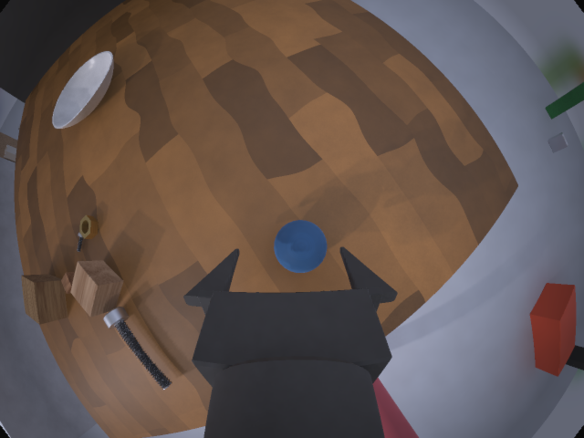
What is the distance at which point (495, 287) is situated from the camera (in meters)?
0.854

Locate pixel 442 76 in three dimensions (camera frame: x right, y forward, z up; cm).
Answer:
(22.2, 22.7, 21.1)

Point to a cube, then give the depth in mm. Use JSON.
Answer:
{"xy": [55, 293], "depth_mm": 172}

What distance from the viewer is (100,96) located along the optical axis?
0.676ft

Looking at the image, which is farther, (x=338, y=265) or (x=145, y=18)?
(x=145, y=18)

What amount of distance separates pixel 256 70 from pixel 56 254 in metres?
0.396

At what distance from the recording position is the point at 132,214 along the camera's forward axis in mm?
205

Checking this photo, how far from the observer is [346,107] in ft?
0.714

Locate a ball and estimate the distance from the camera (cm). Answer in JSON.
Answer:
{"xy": [300, 246], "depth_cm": 15.7}

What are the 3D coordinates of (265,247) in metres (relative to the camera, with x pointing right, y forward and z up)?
(-0.024, 0.200, -0.026)

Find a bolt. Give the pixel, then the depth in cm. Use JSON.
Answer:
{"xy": [119, 322], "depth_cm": 17.0}

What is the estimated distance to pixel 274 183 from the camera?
207mm

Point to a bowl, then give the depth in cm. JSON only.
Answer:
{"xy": [84, 90], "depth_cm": 22.7}

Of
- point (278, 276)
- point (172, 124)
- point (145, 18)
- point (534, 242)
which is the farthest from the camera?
point (534, 242)

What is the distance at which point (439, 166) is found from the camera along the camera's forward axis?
209 millimetres

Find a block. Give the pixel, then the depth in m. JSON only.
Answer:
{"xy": [96, 286], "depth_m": 0.152}

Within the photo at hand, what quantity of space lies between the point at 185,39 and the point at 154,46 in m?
0.064

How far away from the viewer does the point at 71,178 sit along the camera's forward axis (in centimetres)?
21.3

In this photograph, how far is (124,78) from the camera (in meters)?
0.232

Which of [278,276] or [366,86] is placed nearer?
[278,276]

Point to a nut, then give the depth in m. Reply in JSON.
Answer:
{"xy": [92, 227], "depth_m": 0.193}

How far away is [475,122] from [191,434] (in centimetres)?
172.4

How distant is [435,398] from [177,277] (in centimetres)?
146.2
